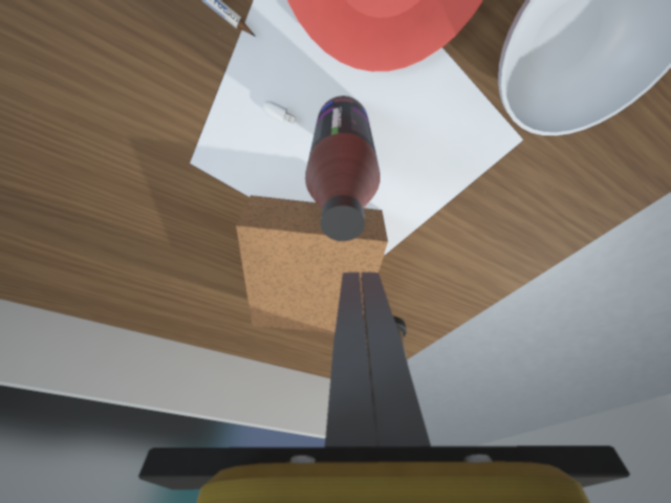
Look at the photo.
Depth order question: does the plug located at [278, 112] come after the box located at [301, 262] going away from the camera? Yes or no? No
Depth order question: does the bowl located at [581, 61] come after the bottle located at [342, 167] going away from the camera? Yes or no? Yes
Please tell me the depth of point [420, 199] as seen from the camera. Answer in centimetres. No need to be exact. 40 cm
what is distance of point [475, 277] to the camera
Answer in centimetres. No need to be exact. 51 cm
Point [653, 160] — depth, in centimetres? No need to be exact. 35 cm
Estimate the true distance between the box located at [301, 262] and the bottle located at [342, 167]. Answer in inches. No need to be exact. 8 in
